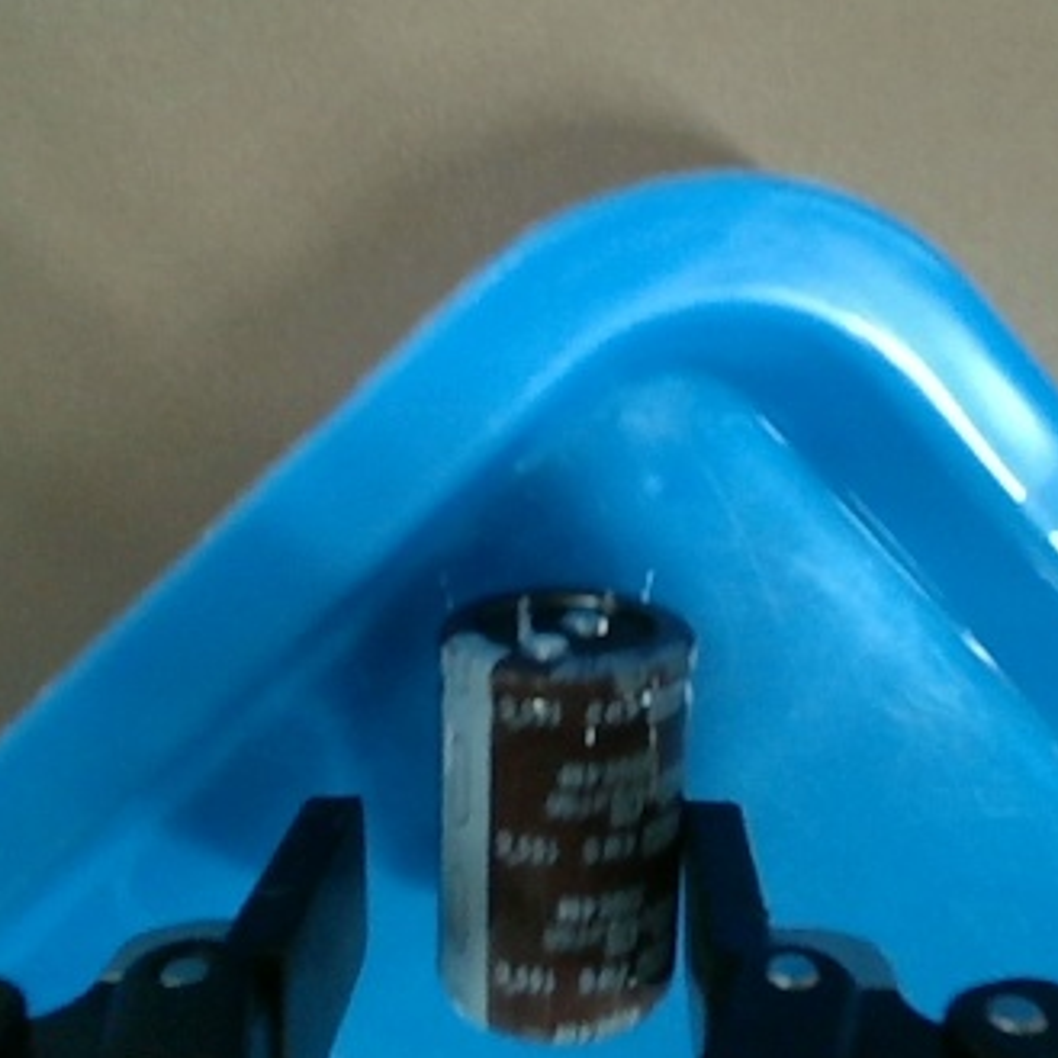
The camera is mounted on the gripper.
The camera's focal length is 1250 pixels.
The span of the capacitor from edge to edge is 2.6 cm.
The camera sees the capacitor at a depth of 13.1 cm.
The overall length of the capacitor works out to 5.0 cm.
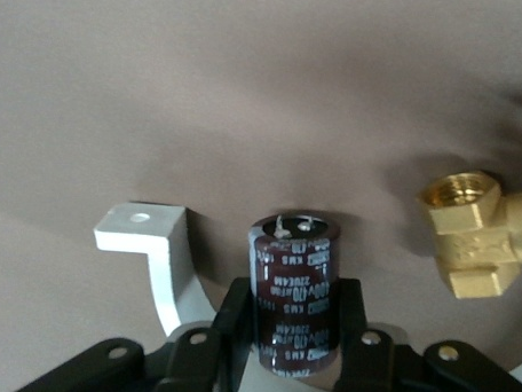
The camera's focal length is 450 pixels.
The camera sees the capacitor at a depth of 13.6 cm.
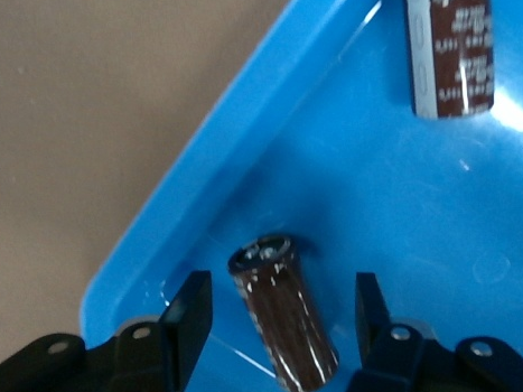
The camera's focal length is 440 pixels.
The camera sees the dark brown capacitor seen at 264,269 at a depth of 16.4 cm.
